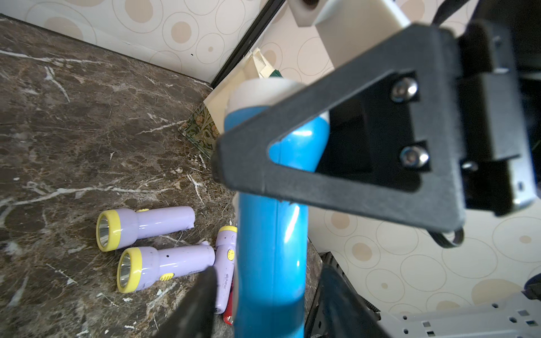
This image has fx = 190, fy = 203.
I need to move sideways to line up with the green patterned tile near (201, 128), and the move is 15.6 centimetres to the left.
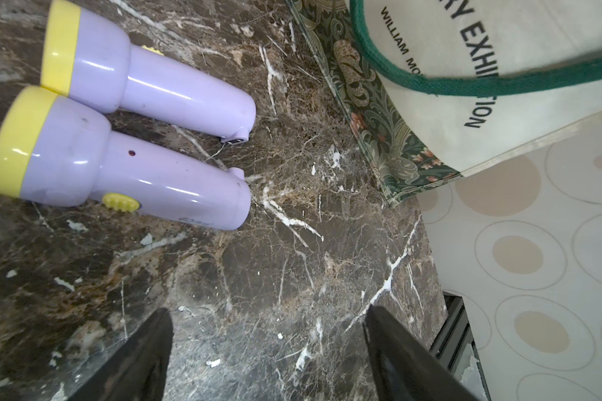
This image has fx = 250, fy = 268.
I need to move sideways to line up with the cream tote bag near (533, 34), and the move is 17.3 centimetres to the right.
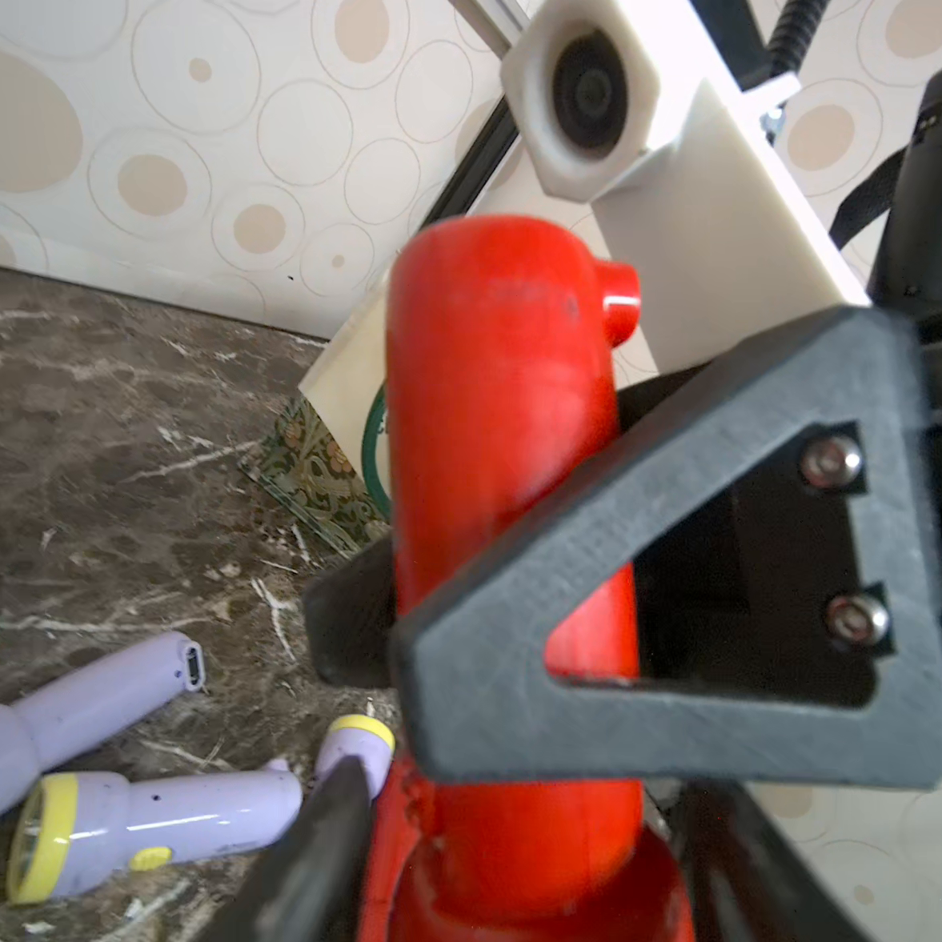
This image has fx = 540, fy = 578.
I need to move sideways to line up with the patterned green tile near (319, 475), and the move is 18.3 centimetres to the left.
